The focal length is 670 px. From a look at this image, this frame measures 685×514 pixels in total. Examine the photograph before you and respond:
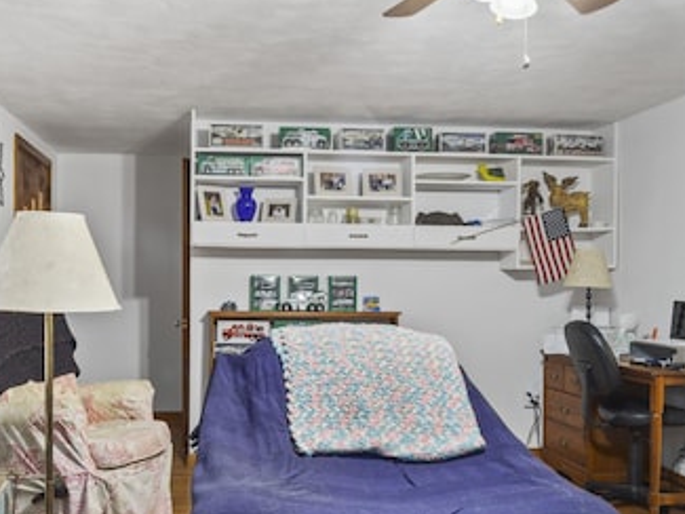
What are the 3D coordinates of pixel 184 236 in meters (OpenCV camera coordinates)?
(-1.32, -0.17, 5.47)

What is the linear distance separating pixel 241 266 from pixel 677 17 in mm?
2967

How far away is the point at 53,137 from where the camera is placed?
503 centimetres

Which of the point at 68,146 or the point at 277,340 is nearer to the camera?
the point at 277,340

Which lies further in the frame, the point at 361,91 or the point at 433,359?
the point at 361,91

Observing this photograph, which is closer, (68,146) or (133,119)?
(133,119)

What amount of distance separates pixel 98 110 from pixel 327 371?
2.64 meters

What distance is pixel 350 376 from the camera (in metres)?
2.53

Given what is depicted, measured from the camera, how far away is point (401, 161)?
15.7ft

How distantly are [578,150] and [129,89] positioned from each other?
10.2 ft

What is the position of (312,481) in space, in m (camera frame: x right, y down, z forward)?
(-0.10, 0.69, 2.07)

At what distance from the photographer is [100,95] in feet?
12.6

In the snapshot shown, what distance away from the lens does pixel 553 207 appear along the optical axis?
4.95m

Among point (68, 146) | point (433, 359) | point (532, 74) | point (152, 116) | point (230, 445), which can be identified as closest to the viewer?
point (230, 445)

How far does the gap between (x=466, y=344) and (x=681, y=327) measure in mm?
1374

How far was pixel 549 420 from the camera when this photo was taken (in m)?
4.72

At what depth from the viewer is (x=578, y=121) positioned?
4805mm

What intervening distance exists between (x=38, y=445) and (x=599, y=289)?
3.89 metres

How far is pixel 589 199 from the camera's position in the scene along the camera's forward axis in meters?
5.02

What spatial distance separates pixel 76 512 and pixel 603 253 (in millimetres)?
3752

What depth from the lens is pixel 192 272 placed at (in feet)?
15.2

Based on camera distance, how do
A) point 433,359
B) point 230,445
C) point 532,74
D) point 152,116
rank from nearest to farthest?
point 230,445, point 433,359, point 532,74, point 152,116

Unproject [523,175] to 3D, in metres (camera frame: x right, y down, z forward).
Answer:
(1.29, -0.59, 5.00)
